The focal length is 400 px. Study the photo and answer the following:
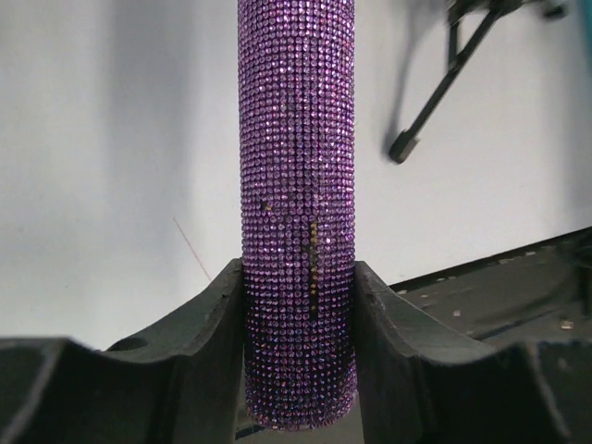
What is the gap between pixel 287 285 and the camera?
0.393 feet

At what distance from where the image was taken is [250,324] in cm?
12.1

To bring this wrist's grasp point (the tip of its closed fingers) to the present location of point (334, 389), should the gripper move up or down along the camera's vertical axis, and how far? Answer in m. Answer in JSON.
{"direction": "down", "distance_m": 0.033}

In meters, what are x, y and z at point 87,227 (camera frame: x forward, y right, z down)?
(0.207, -0.107, 0.003)

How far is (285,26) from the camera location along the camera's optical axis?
12.2 centimetres

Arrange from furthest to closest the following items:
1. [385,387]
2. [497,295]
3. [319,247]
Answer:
[497,295]
[319,247]
[385,387]

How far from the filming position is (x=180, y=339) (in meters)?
0.08

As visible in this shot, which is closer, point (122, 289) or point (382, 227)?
point (122, 289)

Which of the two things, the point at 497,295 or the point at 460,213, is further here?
the point at 497,295

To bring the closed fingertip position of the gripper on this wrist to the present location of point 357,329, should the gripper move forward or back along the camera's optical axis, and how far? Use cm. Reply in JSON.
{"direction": "back", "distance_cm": 3.7}

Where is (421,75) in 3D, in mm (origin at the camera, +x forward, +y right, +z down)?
(274, 88, -102)

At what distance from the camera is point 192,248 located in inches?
8.98

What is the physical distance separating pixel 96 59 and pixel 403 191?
201 millimetres

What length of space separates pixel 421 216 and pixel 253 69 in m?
0.20

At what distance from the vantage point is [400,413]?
0.06 meters

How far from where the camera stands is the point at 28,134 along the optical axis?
0.19 m

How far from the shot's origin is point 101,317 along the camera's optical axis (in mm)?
214

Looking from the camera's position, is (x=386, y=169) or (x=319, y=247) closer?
(x=319, y=247)

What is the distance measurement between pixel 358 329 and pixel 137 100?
6.66 inches

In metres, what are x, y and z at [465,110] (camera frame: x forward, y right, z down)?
(0.292, 0.127, -0.083)

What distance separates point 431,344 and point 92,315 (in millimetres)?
194

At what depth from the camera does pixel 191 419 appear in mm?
65

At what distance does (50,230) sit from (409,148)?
0.693 feet

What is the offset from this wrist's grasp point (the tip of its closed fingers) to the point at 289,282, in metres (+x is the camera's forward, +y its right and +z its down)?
(-0.030, -0.004, -0.001)

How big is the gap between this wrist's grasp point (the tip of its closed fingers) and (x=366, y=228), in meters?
0.13

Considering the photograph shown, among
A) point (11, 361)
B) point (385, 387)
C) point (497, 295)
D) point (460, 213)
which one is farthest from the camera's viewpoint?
point (497, 295)

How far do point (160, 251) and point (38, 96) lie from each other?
0.311ft
